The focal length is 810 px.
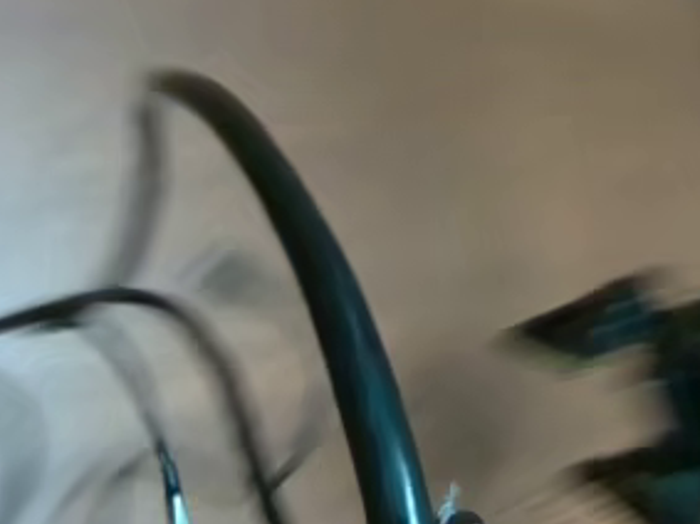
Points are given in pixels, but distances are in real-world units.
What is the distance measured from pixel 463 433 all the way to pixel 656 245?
12.88 inches

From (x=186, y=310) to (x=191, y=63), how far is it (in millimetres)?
171

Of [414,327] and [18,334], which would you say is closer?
[18,334]

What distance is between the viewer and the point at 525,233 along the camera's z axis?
2.313 feet

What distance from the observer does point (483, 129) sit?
0.70 metres

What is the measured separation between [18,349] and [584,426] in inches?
18.32

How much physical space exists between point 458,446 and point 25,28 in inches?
16.36

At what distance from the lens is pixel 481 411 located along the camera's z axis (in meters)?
0.64

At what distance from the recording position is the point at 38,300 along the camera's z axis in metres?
0.48

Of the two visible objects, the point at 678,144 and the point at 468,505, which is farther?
the point at 678,144

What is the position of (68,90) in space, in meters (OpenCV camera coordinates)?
(-0.172, -0.106, 0.516)

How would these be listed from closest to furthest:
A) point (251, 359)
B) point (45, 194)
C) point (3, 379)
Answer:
point (3, 379) < point (45, 194) < point (251, 359)

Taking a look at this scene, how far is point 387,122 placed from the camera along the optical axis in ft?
2.12

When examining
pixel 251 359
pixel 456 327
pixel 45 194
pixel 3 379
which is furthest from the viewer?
pixel 456 327

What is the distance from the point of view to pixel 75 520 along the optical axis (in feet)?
1.54

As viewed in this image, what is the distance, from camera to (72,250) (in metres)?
0.50

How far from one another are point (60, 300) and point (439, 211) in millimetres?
300

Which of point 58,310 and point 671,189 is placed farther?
point 671,189

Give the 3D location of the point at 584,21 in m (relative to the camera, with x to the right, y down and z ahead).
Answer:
(0.244, -0.250, 0.812)

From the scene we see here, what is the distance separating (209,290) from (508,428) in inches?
10.82

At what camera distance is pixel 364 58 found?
64.6 centimetres

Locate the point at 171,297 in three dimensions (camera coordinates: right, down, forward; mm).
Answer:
(-111, 23, 525)

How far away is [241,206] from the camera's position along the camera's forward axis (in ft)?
1.85
